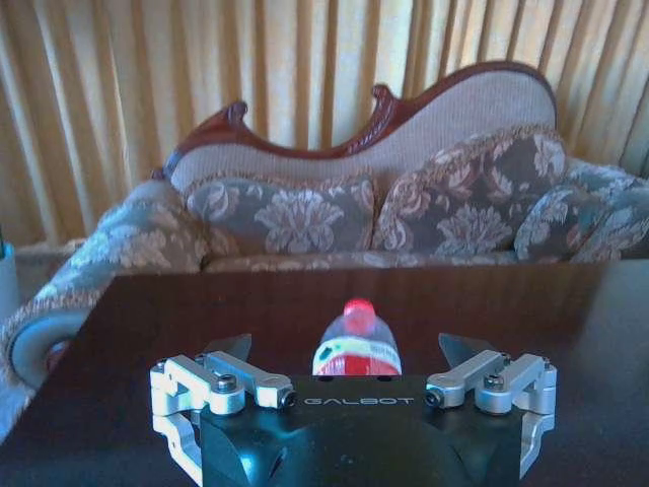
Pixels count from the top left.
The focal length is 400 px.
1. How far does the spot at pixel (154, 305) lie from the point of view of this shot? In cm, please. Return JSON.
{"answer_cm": 44.5}
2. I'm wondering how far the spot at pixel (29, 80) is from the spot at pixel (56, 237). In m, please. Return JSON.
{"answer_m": 0.790}
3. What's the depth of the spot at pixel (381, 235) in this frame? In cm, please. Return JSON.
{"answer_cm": 150.7}
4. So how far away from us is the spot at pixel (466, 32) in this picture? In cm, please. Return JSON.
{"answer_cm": 206.9}
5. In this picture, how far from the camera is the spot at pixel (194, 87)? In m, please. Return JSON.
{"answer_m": 1.970}
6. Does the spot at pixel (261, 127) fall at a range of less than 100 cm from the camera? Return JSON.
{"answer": false}
